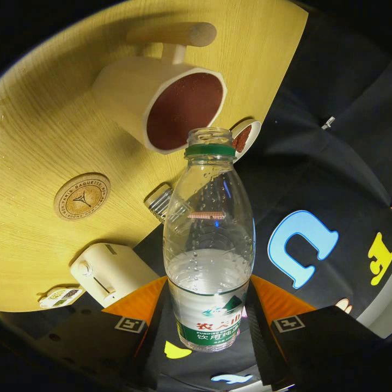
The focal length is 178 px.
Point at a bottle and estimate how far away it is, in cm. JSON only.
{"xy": [208, 239], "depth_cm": 9.6}
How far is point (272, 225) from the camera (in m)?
0.671
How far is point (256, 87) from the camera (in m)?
0.372
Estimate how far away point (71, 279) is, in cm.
33.9
